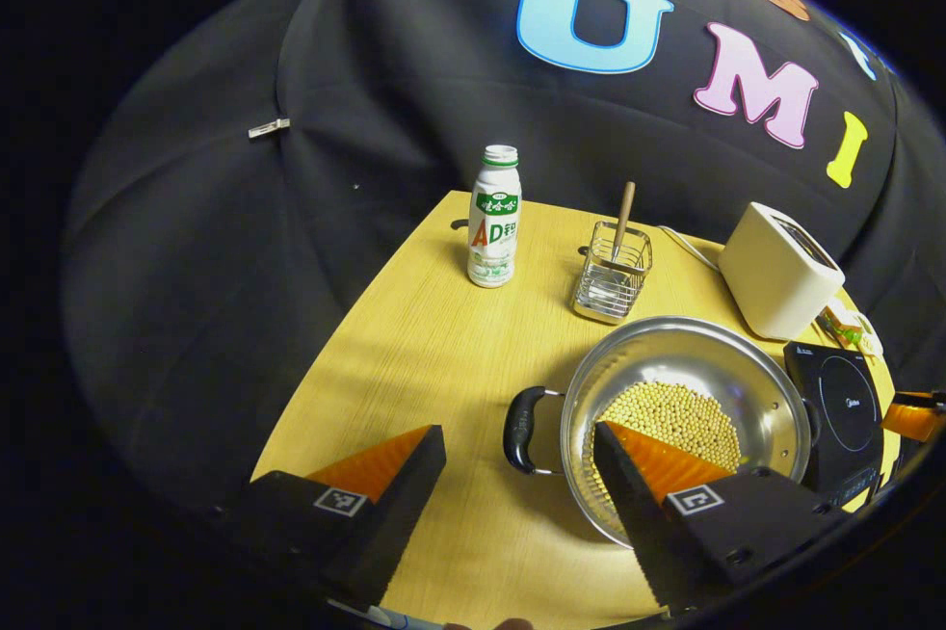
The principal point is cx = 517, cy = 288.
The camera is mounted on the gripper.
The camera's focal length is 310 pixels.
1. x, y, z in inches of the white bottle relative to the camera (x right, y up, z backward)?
(-0.8, 4.9, -12.7)
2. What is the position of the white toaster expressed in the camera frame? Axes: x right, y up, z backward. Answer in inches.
(15.5, 1.1, -13.1)
